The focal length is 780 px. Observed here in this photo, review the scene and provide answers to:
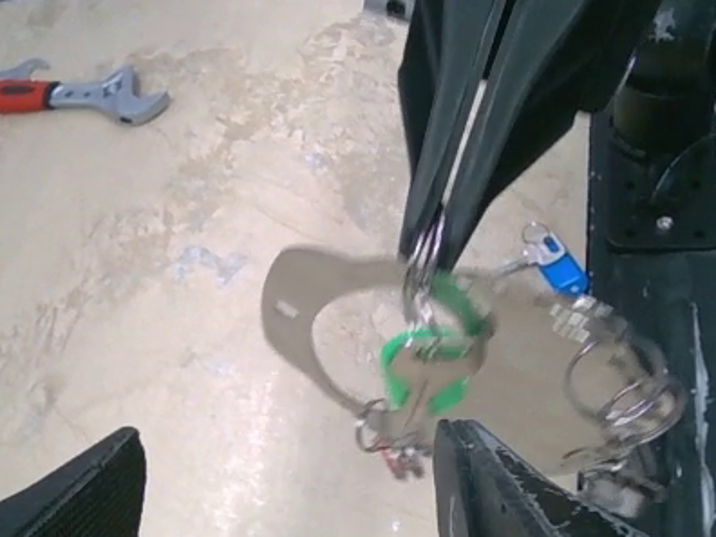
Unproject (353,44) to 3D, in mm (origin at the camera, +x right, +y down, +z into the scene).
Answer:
(-5, -193, 683)

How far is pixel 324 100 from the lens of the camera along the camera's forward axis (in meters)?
0.648

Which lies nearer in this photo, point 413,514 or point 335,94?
point 413,514

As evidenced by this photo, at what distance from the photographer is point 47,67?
0.765m

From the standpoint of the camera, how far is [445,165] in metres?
0.175

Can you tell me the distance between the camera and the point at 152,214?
0.613 metres

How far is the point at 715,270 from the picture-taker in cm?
47.5

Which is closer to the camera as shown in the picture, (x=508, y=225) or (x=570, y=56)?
(x=570, y=56)

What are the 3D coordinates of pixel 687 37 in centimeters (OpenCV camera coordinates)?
(17.7, -12.4, 42.6)

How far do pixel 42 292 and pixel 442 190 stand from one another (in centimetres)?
49.0

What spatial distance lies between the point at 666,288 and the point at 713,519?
0.143 m

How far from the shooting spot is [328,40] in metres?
0.693

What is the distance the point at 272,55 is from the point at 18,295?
0.982 ft

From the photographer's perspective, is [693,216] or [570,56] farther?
[693,216]

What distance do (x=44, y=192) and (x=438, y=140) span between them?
22.08 inches

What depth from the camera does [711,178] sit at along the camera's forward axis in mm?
507

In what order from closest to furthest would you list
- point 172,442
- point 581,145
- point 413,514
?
1. point 413,514
2. point 172,442
3. point 581,145

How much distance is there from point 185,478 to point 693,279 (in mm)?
333

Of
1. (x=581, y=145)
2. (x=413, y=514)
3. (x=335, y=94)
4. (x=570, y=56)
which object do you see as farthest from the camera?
(x=335, y=94)

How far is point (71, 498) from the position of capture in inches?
4.05

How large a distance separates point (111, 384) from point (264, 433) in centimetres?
12.2

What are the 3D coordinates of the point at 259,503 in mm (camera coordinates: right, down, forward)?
(-59, 139, 452)

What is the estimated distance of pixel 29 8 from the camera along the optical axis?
0.840 metres
